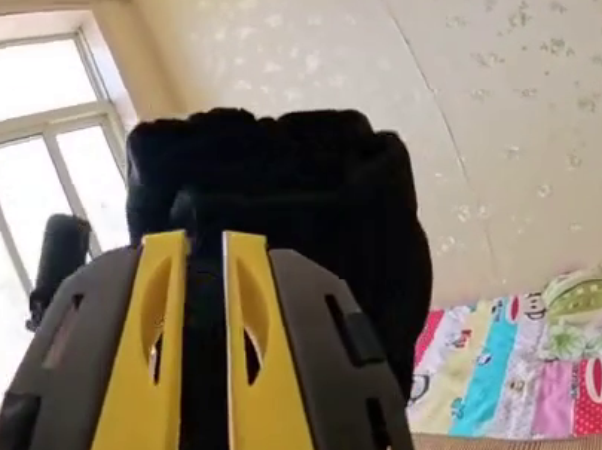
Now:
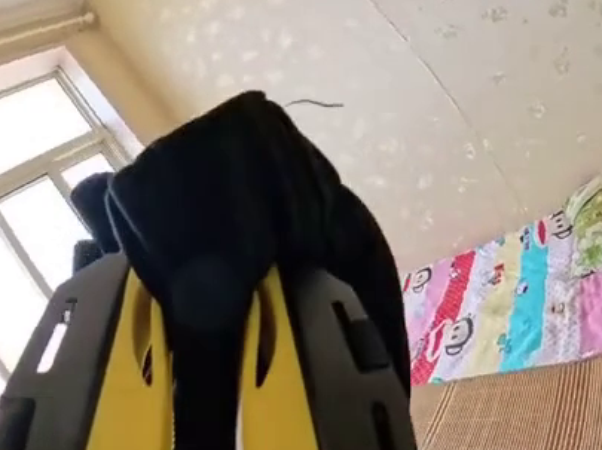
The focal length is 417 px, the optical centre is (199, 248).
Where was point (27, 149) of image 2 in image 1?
[28, 104]
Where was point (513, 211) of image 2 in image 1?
[491, 282]
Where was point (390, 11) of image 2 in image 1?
[423, 61]
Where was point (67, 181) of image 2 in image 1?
[60, 145]
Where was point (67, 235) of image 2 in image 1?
[46, 201]
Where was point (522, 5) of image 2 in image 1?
[553, 90]
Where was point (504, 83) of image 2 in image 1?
[515, 159]
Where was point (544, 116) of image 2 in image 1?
[545, 200]
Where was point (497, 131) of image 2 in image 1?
[496, 203]
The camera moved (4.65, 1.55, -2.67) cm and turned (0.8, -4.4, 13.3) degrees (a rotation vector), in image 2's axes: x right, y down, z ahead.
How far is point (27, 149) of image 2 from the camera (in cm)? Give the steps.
Match in image 1: (28, 104)
Lens distortion: too large to triangulate
Depth by eye ≈ 230.1 cm
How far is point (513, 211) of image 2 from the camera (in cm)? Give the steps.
Match in image 1: (491, 282)
Lens distortion: too large to triangulate
Depth by eye ≈ 135.6 cm
